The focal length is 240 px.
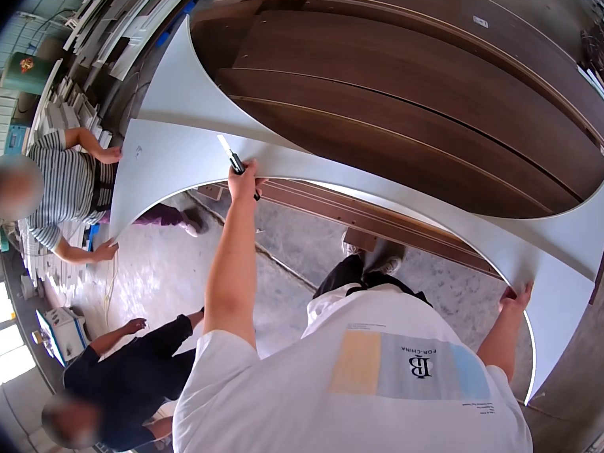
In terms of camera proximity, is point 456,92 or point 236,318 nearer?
point 236,318

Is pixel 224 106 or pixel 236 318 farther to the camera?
pixel 224 106

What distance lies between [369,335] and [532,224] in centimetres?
64.3

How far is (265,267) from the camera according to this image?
1547mm

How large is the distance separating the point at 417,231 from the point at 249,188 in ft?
1.487

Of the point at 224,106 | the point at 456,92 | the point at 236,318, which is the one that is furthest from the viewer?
the point at 224,106

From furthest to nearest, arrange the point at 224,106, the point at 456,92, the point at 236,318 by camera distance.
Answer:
the point at 224,106, the point at 456,92, the point at 236,318

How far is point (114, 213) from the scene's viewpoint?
0.793m

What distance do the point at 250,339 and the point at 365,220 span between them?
1.502ft

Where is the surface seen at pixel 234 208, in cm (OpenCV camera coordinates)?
(-15.2, -4.1, 53.3)

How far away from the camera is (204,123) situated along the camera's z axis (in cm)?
64.0

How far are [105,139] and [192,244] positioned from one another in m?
1.322

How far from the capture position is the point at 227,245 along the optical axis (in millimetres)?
476

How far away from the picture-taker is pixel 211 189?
35.16 inches

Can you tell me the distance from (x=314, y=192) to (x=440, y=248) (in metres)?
0.397

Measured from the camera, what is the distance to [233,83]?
2.171ft

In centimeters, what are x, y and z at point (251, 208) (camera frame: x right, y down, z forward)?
(-11.8, -4.3, 55.6)

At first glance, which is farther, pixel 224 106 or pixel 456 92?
pixel 224 106

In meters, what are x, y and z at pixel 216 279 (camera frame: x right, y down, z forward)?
(-0.163, 0.099, 0.434)

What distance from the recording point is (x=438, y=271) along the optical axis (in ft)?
4.523

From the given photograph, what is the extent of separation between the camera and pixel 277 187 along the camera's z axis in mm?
687

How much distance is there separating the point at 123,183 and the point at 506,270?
134.1 cm

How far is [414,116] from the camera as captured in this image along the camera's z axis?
524 mm
